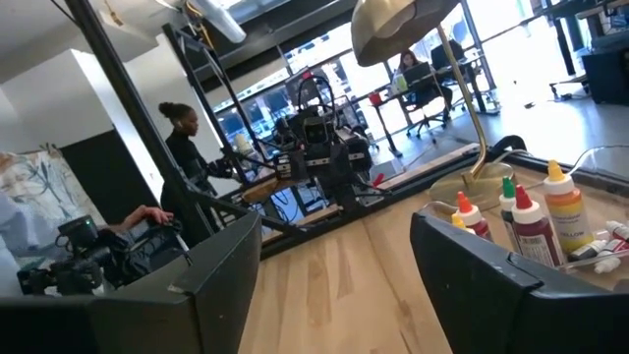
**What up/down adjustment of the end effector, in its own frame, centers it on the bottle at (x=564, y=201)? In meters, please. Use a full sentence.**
The gripper's vertical error to the bottle at (x=564, y=201), expressed in its own frame, is 0.100 m down.

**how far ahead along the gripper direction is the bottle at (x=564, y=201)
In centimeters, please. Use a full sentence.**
The remaining forward travel before the fingers are even with the bottle at (x=564, y=201) is 23.8 cm.

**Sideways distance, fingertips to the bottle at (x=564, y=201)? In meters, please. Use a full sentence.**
The left/right displacement of the bottle at (x=564, y=201) relative to the tool tip is 0.280 m right.

